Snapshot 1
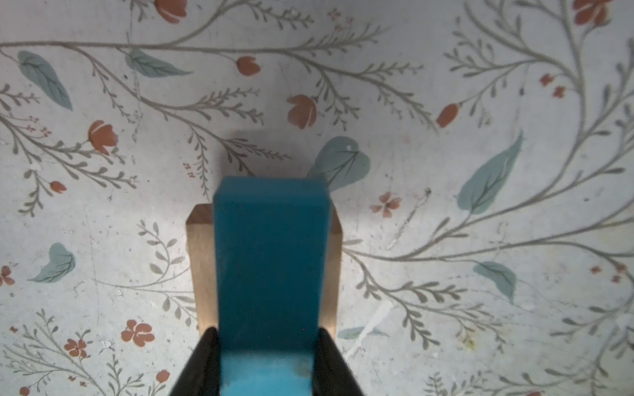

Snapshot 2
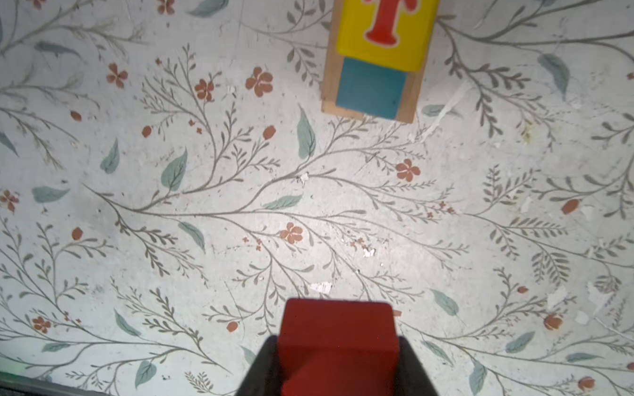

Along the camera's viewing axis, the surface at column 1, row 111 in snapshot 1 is 3.5 in out.
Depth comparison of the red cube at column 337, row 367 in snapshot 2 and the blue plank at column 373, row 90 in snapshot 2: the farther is the blue plank.
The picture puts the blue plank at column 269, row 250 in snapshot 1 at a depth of 2.9 in.
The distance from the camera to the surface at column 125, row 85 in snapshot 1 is 3.7 in.
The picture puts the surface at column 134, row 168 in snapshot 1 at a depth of 4.1 in.
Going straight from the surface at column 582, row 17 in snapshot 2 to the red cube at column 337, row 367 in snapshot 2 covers 7.9 in.
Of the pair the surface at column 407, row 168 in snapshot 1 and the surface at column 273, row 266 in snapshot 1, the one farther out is the surface at column 407, row 168 in snapshot 1.
